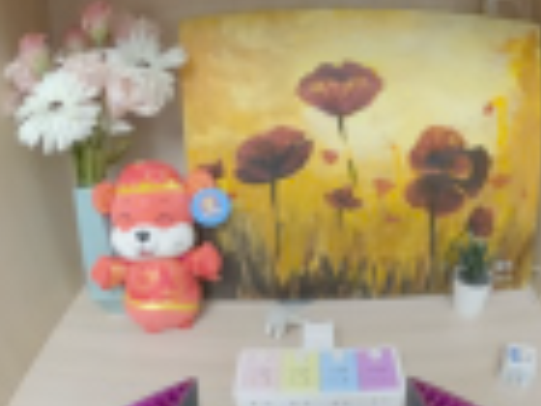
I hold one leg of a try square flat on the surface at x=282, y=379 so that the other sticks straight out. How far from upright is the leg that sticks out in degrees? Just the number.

1

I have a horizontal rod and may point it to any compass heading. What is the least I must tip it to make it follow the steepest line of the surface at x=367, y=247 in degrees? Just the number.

78

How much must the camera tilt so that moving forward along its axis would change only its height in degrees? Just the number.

66

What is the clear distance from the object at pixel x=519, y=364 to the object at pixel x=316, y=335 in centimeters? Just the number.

21

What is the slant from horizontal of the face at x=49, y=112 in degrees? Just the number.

36

